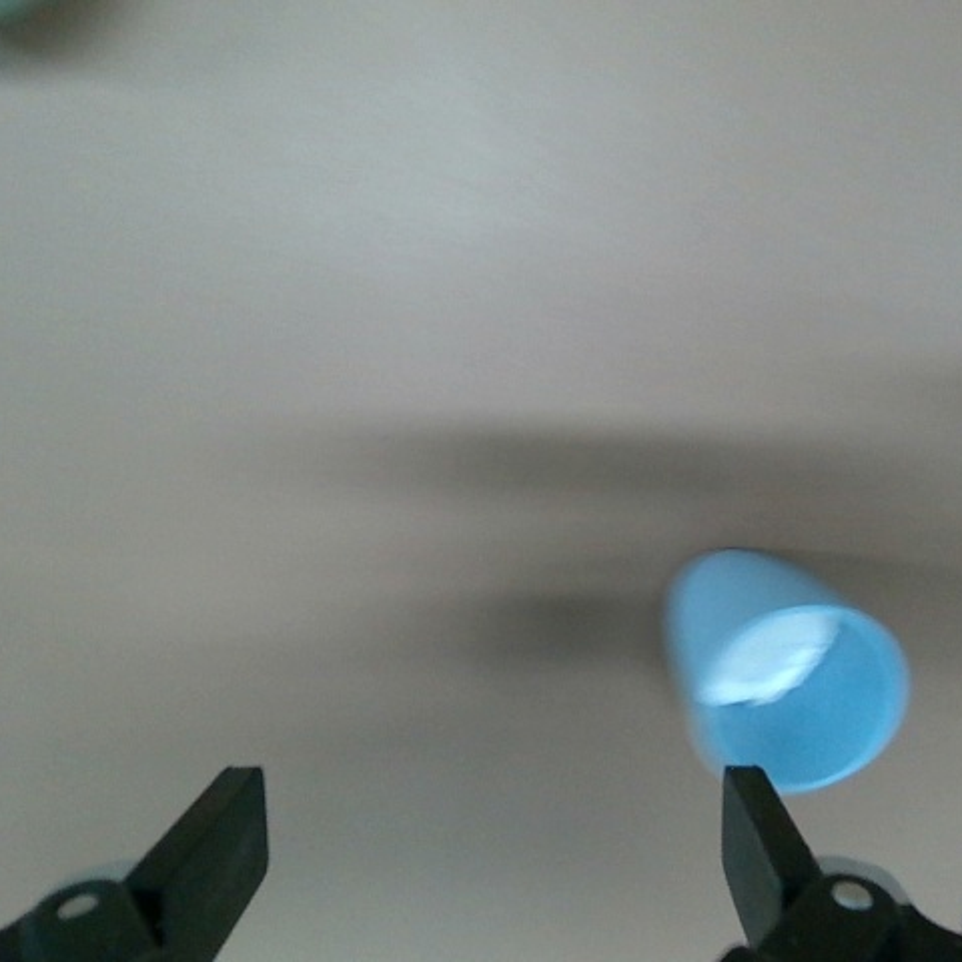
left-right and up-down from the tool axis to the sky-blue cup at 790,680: Right: 12.0 cm and down: 4.0 cm
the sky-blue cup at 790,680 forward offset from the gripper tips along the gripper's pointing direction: 18.2 cm
